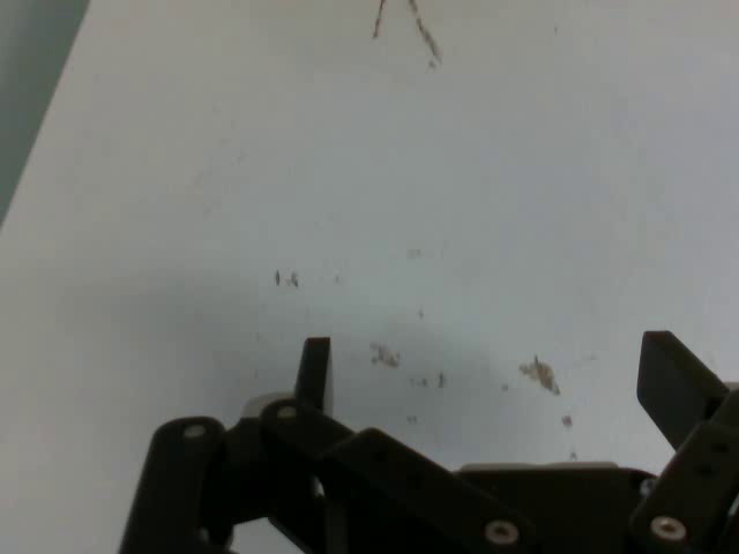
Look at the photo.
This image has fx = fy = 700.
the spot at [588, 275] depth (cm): 32.1
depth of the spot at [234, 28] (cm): 37.3
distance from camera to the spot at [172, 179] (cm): 36.0
